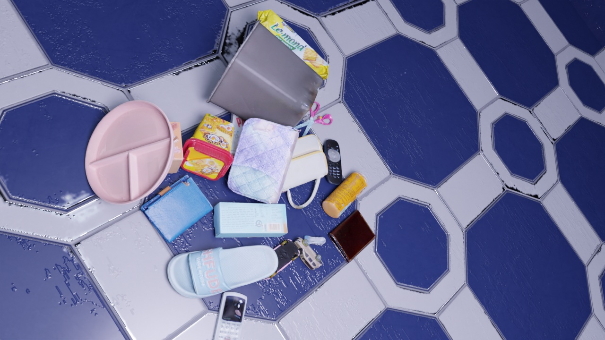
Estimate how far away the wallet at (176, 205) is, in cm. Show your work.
Opposite edges: (154, 226), (201, 191)
True size across the view ~ 13.4 cm
Size in the image = sqrt((201 - 154)**2 + (226 - 191)**2) = 59 px
Focal length ~ 430 px
Distance from the camera = focal length * true size / size in the image = 430 * 13.4 / 59 = 97.7 cm
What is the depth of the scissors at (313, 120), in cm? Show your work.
Opposite edges: (318, 103), (294, 128)
True size across the view ~ 10.0 cm
Size in the image = sqrt((318 - 294)**2 + (128 - 103)**2) = 35 px
Distance from the camera = focal length * true size / size in the image = 430 * 10.0 / 35 = 122.9 cm
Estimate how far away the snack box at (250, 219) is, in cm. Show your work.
Opposite edges: (213, 220), (287, 220)
True size across the view ~ 17.8 cm
Size in the image = 287 - 213 = 74 px
Distance from the camera = focal length * true size / size in the image = 430 * 17.8 / 74 = 103.4 cm
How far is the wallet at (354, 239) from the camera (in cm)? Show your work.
Opposite edges: (338, 249), (367, 223)
True size across the view ~ 10.5 cm
Size in the image = sqrt((367 - 338)**2 + (249 - 223)**2) = 39 px
Distance from the camera = focal length * true size / size in the image = 430 * 10.5 / 39 = 115.8 cm
